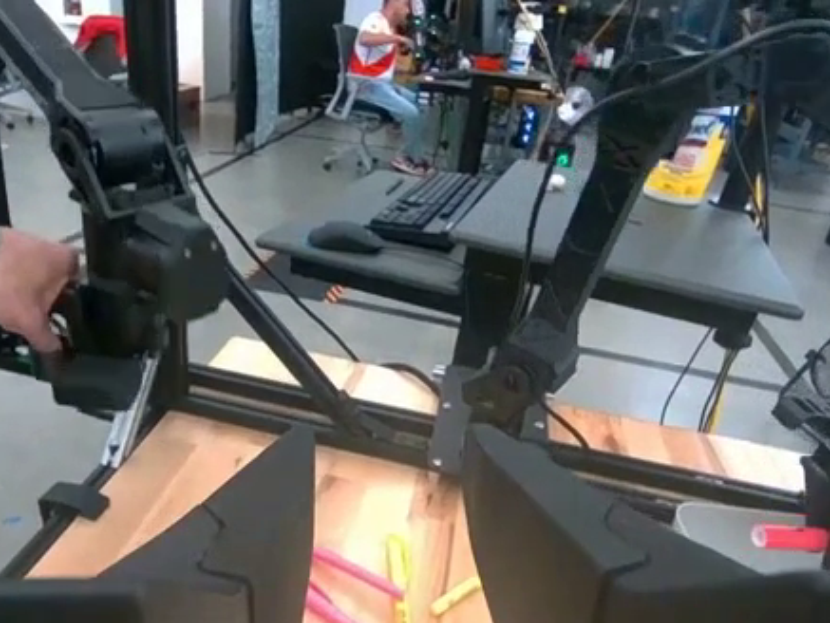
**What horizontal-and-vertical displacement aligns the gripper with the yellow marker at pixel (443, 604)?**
right by 7.9 centimeters, down by 32.0 centimeters

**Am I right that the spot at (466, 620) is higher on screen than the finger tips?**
no

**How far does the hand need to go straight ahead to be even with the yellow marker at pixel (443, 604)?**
30.1 centimeters

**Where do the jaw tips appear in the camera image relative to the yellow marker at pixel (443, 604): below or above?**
above

